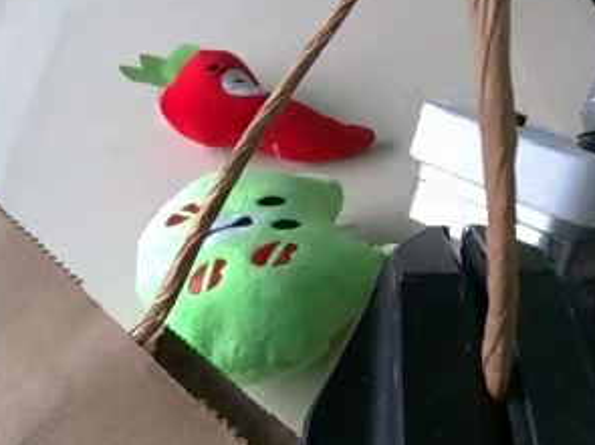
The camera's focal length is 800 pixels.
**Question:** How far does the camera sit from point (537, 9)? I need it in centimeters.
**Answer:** It's roughly 42.7 cm from the lens.

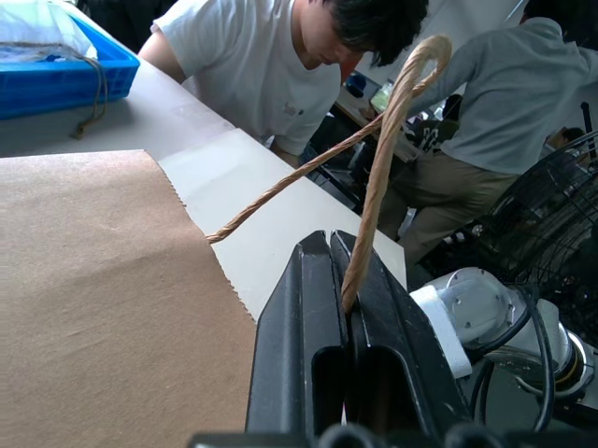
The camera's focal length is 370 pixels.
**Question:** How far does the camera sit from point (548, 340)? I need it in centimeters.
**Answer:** It's roughly 26.3 cm from the lens.

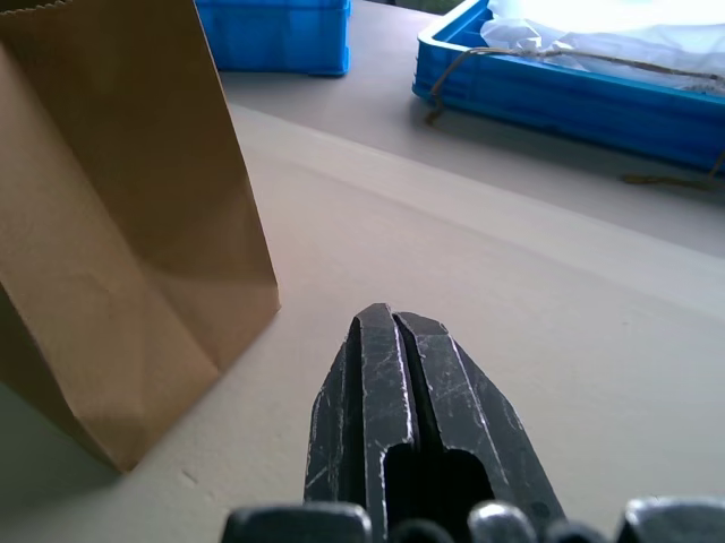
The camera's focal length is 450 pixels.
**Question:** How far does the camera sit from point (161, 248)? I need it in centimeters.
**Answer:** It's roughly 15.2 cm from the lens.

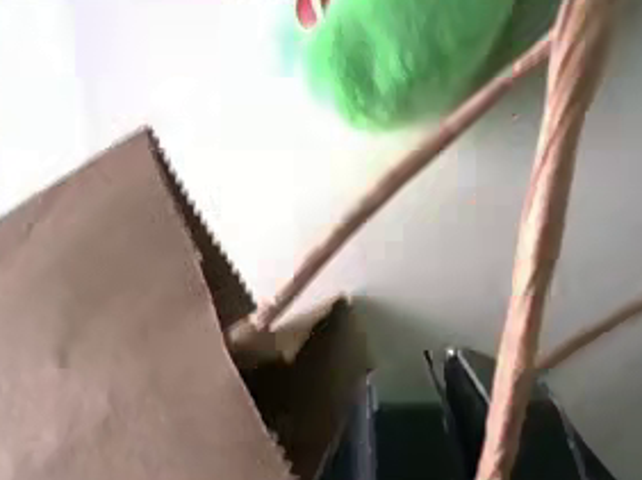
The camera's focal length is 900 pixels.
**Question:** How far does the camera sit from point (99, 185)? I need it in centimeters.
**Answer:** It's roughly 15.5 cm from the lens.

